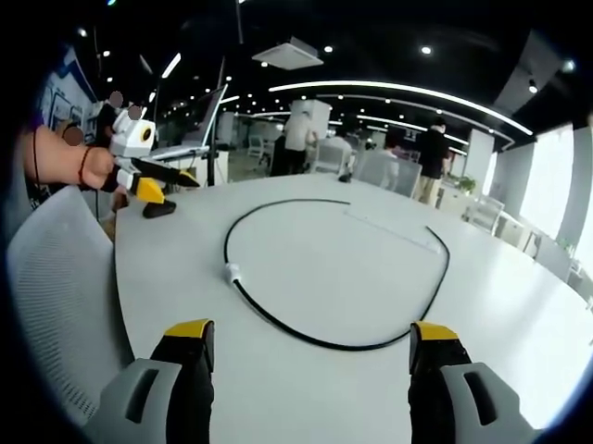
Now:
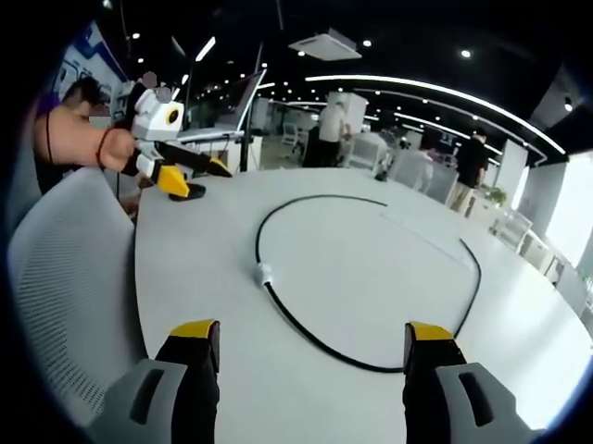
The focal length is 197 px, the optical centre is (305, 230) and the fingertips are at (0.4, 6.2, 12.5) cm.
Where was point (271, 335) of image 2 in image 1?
[244, 327]
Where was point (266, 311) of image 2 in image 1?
[237, 307]
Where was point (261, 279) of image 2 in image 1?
[230, 277]
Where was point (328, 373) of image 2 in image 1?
[307, 360]
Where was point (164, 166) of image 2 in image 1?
[142, 177]
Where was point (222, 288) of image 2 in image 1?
[197, 290]
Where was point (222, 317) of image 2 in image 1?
[211, 318]
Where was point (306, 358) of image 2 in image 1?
[284, 348]
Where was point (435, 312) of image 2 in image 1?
[404, 296]
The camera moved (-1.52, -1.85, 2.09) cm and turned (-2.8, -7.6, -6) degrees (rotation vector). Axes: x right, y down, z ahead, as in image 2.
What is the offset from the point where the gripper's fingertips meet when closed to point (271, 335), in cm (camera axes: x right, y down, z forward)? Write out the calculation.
In image 1: (244, 327)
Lens distortion: large, but it has little effect on this depth
With the camera's turn undone = (244, 327) rotated by (2.8, 7.6, 6) degrees = (264, 307)
Shift in y = 307 - 335 = -28 px
Pixels from centre = 307 - 230 = 77 px
Depth = (focal length * move down - pixels from centre * move ahead) / shift = (197 * (-1.85) - 77 * 2.09) / (-28) = (-364.45 - 160.93) / (-28) = -525.38 / (-28) = 18.8 cm
Right of the camera ≈ -3.7 cm
Down from the camera ≈ 11.3 cm
Offset = (right, down, depth) - fingertips = (-3.7, 11.3, 18.8) - (0.4, 6.2, 12.5) = (-4.1, 5.1, 6.3) cm
Between the fingers? no
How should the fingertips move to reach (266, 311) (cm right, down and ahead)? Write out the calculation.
In image 1: (237, 307)
Lens distortion: small
With the camera's turn undone = (237, 307) rotated by (2.8, 7.6, 6) degrees = (259, 288)
Shift in y = 288 - 311 = -23 px
Pixels from centre = 288 - 230 = 58 px
Depth = (focal length * move down - pixels from centre * move ahead) / shift = (197 * (-1.85) - 58 * 2.09) / (-23) = (-364.45 - 121.22) / (-23) = -485.67 / (-23) = 21.1 cm
Right of the camera ≈ -4.5 cm
Down from the camera ≈ 9.4 cm
Offset = (right, down, depth) - fingertips = (-4.5, 9.4, 21.1) - (0.4, 6.2, 12.5) = (-4.9, 3.2, 8.6) cm
Between the fingers? no
